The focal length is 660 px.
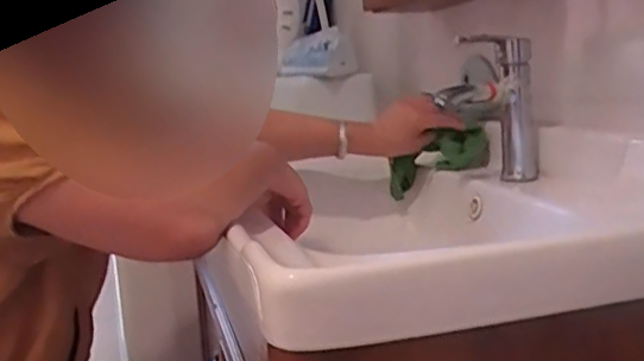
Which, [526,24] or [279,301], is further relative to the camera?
[526,24]

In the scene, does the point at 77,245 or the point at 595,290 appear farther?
the point at 77,245

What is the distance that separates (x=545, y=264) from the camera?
0.424 m

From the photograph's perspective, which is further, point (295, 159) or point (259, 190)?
point (295, 159)

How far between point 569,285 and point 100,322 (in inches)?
32.16

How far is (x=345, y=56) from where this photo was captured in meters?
1.195

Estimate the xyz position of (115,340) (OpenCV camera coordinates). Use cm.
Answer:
(-34.6, 26.8, 111.0)

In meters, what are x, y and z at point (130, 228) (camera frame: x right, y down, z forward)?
(-0.144, 0.036, 0.495)

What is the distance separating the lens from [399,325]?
0.397 meters

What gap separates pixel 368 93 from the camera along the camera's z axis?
127.1 centimetres

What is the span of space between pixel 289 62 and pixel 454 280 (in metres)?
0.898

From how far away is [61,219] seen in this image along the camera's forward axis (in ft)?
1.702

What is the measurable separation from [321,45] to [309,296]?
88.8cm

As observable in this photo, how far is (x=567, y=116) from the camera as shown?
0.911 metres

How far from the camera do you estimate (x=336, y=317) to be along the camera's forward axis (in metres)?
0.382

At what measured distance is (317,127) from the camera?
0.928 m

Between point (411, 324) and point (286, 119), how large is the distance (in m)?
0.500

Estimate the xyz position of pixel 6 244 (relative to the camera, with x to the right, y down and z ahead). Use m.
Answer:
(-0.254, 0.051, 0.533)

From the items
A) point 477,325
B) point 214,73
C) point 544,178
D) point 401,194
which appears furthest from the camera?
point 401,194

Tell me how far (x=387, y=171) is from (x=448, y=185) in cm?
9.4

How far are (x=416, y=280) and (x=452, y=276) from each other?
0.025 metres

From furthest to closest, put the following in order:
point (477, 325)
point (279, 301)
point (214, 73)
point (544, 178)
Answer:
1. point (544, 178)
2. point (214, 73)
3. point (477, 325)
4. point (279, 301)

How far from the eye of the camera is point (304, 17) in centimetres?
176.9
